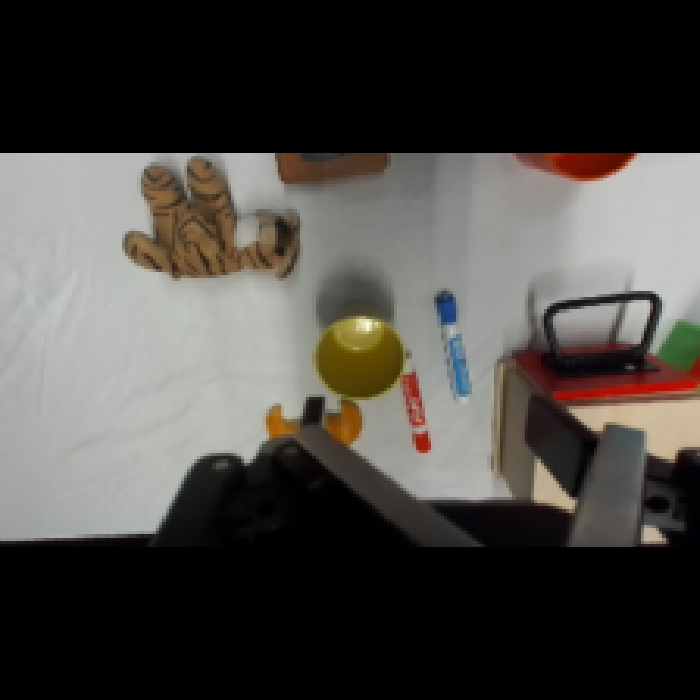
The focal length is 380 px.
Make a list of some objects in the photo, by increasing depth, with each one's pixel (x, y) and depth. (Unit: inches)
- tiger plush toy: [201, 232], 11.3 in
- light wooden box: [670, 423], 11.9 in
- yellow cup: [360, 357], 14.8 in
- blue marker: [460, 385], 15.4 in
- red marker: [410, 389], 15.5 in

